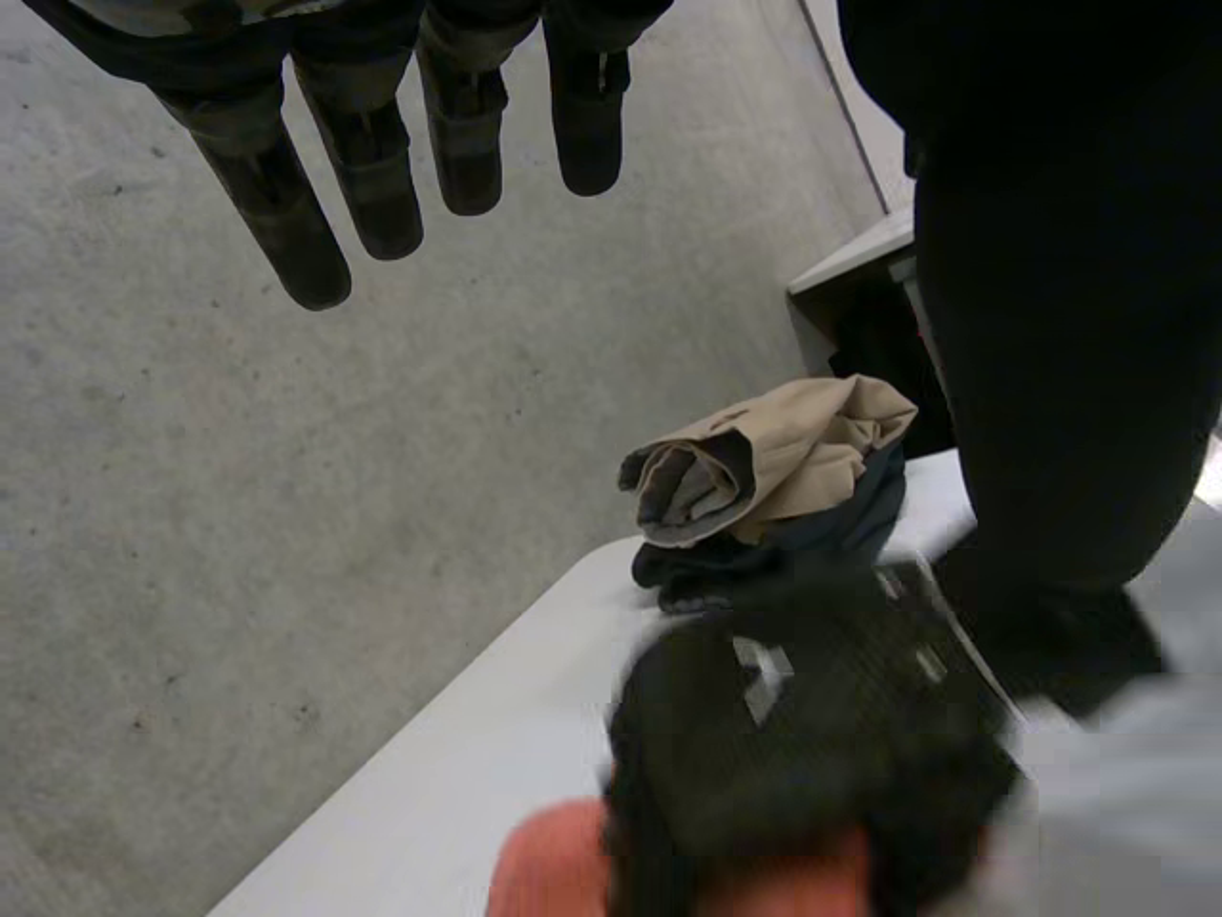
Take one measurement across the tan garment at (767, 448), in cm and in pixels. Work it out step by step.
Physical size ≈ 10.1 cm
Edge pixels: (747, 401), (797, 515)
Apparent size = √((797 - 747)² + (515 - 401)²) = 124 px
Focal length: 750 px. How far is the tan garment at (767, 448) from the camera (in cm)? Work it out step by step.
Distance from the camera = focal length × physical size / apparent size = 750 × 10.1 / 124 = 61.1 cm
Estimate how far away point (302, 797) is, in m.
0.656
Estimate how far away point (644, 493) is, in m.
0.666
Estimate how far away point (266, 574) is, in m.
0.682
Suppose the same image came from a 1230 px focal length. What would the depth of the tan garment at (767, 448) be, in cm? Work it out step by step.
Distance from the camera = focal length × physical size / apparent size = 1230 × 10.1 / 124 = 100.2 cm
